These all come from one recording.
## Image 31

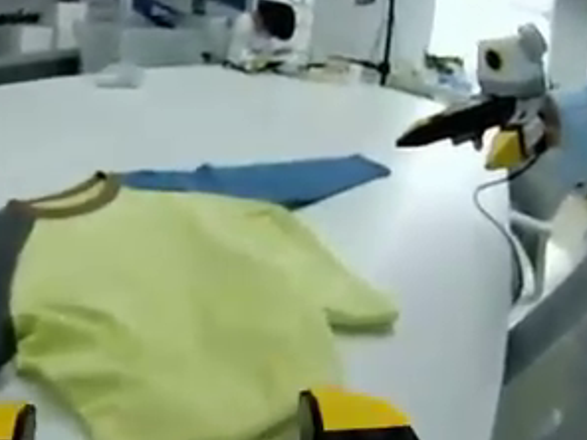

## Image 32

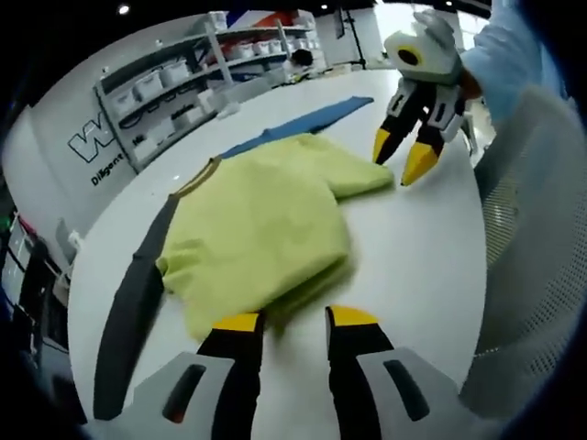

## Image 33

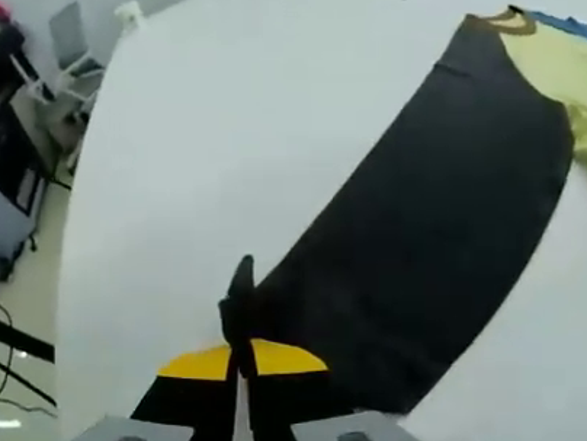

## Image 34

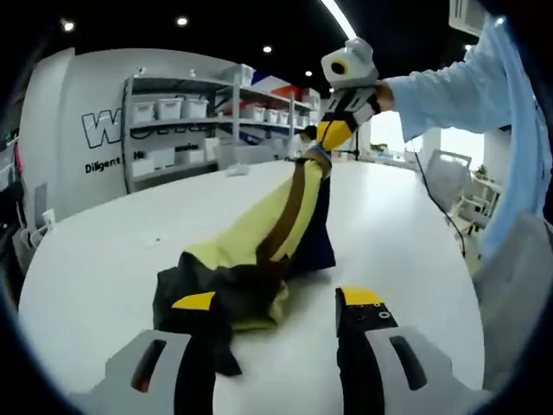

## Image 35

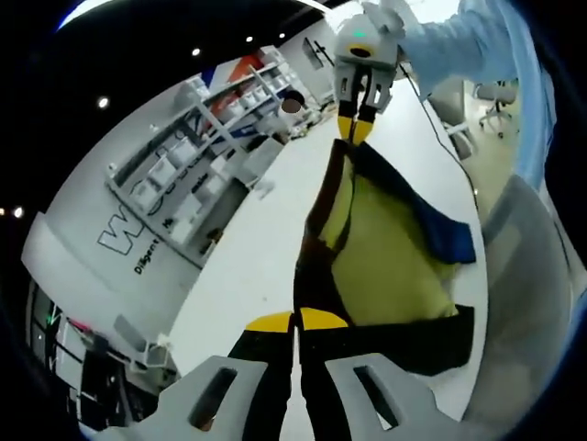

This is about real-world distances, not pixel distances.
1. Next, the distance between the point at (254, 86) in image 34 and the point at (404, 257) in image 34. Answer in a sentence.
They're about 406.5cm apart.
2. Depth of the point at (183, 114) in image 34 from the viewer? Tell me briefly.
Roughly 177.2cm.
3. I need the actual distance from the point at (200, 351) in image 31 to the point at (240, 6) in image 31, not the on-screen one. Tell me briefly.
About 431.6cm.
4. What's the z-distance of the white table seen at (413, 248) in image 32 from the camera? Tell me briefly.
13.5cm or so.
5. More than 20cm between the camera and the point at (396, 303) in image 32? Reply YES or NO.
NO
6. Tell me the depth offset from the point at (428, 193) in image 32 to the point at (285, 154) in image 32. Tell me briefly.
12.3cm.
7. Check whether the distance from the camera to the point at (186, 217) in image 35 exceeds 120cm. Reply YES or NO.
YES
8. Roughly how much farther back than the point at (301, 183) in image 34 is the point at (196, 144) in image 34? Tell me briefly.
237.0cm behind.
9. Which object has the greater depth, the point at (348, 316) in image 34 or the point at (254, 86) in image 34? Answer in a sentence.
It's the point at (254, 86) in image 34.
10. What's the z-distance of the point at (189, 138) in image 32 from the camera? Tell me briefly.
About 78.5cm from the camera.
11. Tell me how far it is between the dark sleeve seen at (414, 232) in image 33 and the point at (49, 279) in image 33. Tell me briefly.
Close to 169.4cm.
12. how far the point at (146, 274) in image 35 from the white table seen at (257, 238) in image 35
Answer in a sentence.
My estimate is 213.5cm.
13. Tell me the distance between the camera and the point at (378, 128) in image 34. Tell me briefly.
About 457.7cm.
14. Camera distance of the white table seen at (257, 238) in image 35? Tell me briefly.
Somewhere near 84.0cm.
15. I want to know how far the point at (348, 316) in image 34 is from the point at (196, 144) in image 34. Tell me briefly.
Best guess: 300.5cm.
